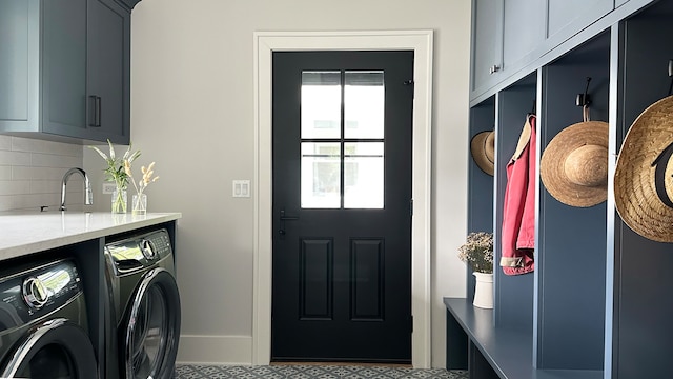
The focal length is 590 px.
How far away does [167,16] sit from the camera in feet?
11.7

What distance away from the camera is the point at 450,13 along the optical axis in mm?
3488

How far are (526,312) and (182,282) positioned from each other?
1.99 meters

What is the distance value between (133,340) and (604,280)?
1.81 meters

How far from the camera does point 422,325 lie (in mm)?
3512

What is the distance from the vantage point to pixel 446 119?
3506mm

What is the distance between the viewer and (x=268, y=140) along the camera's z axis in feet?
11.6

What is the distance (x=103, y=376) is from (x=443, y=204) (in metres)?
2.08

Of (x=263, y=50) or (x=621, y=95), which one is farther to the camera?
(x=263, y=50)

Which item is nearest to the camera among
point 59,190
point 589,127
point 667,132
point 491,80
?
point 667,132

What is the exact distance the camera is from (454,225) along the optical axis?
351 cm

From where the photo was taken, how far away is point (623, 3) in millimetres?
1557

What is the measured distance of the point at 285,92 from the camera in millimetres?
3561

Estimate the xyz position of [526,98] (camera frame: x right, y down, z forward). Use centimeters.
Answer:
(89, -43, 279)

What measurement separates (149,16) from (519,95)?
7.22ft

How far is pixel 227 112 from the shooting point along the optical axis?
355cm

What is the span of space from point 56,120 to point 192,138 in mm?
905

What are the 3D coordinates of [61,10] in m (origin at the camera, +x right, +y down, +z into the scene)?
(-1.29, -0.84, 2.78)

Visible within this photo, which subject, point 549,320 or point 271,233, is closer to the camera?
point 549,320

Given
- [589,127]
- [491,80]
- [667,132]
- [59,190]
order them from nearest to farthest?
[667,132], [589,127], [491,80], [59,190]

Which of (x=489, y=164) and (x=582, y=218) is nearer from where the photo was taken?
(x=582, y=218)

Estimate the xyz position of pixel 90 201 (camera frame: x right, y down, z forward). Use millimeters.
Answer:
(-1189, 59, 2881)

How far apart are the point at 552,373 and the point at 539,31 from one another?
1.28 m
